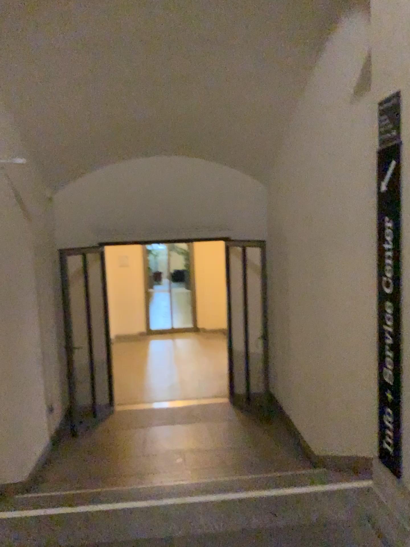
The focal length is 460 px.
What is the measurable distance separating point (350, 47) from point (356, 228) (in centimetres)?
126

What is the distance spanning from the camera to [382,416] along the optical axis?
2.15 metres

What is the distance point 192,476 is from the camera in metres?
4.38

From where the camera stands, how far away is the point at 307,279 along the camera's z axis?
14.7 feet

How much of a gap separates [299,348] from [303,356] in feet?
0.58

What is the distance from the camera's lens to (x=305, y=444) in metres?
4.70

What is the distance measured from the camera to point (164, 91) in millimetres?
4684

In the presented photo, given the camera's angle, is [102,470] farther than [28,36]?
Yes

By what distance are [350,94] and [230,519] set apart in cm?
279

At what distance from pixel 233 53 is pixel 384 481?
3.59m

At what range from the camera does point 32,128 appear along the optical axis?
4.54 meters

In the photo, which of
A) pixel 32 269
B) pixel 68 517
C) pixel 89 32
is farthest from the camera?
pixel 32 269

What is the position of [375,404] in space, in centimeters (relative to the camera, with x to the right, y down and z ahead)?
(115, 89, 310)

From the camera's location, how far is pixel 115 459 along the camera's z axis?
188 inches

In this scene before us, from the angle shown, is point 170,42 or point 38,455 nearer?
point 170,42

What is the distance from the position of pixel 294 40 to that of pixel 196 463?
4.05 m

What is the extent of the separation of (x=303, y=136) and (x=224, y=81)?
0.95 metres

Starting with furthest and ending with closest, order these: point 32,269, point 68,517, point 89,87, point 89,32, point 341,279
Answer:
point 32,269 > point 89,87 > point 89,32 > point 341,279 > point 68,517

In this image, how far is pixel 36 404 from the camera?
180 inches

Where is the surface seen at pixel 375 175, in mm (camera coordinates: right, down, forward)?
(794, -451, 2150)

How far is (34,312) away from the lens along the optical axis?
478 centimetres

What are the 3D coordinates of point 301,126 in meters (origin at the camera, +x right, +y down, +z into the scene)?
(0.91, -1.40, 4.41)

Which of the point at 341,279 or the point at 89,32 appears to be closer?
the point at 341,279
